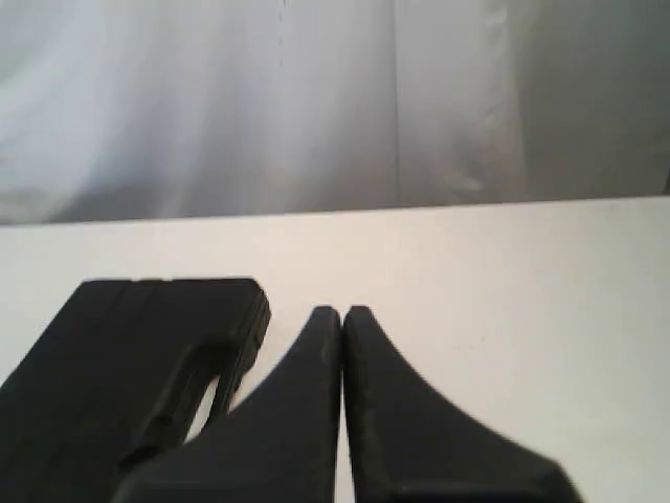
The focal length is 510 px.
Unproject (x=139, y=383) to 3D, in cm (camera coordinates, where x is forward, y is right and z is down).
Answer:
(45.3, -16.9, 13.3)

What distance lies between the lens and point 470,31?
63.9 cm

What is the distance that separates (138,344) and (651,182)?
76.7cm

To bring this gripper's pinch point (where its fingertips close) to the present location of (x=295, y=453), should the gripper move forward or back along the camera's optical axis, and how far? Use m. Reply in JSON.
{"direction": "back", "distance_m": 0.060}

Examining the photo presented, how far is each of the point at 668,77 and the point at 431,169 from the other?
1.112 feet

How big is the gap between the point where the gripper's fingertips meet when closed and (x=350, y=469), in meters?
0.335

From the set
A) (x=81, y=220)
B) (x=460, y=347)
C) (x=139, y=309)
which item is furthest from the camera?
(x=81, y=220)

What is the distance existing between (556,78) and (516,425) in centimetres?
48.2

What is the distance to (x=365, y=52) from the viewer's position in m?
0.685

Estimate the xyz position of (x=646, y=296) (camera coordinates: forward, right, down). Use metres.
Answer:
(0.497, 0.298, 0.063)

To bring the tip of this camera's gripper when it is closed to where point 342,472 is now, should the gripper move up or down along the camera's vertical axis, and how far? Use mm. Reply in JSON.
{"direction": "down", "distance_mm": 160}

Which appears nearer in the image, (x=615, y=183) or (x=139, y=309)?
(x=139, y=309)

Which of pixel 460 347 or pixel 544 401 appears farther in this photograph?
pixel 460 347

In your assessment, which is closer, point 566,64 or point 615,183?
point 566,64

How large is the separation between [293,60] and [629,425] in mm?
573

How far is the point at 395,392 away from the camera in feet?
0.257

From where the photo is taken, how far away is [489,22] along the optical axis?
63.6 cm

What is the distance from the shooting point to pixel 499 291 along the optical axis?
0.533 meters

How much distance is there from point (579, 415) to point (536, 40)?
0.470 m

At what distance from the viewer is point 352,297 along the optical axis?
1.851ft

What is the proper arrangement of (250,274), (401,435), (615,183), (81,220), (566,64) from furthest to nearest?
1. (81,220)
2. (615,183)
3. (566,64)
4. (250,274)
5. (401,435)

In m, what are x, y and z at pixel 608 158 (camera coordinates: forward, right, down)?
(0.780, 0.412, -0.107)

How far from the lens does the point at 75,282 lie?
67.4 cm

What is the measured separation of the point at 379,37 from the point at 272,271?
0.330 meters

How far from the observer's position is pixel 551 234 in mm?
587

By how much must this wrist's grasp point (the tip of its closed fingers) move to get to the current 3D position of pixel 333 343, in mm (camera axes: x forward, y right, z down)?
(-23, -2, -12)

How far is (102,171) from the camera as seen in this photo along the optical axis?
86.5 centimetres
